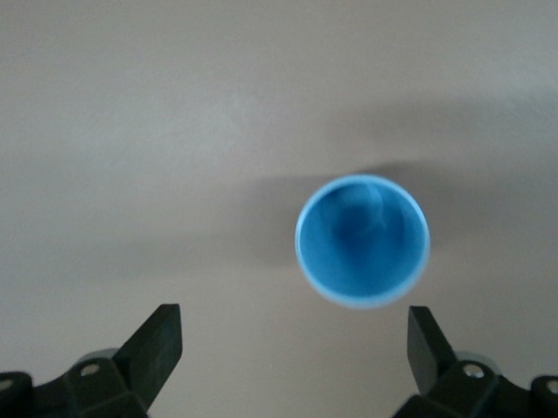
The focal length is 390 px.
Tell me if the tool tip is pointed at the cup with no more than 20 mm of miss. no
how far ahead along the gripper direction is the cup
Tell me briefly. 175 mm forward.
